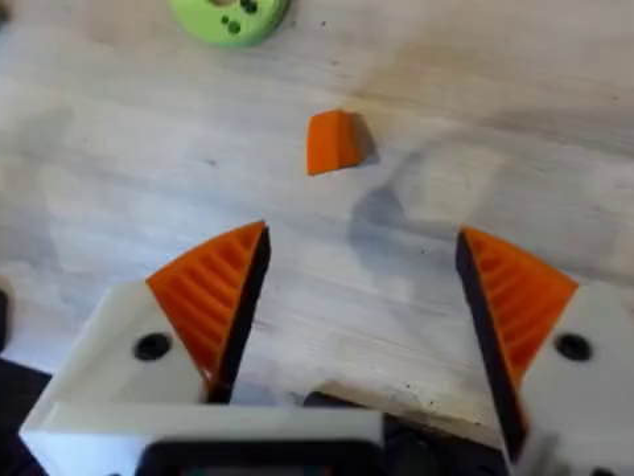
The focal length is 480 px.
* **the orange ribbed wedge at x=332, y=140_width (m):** 0.04
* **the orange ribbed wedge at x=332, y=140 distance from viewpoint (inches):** 13
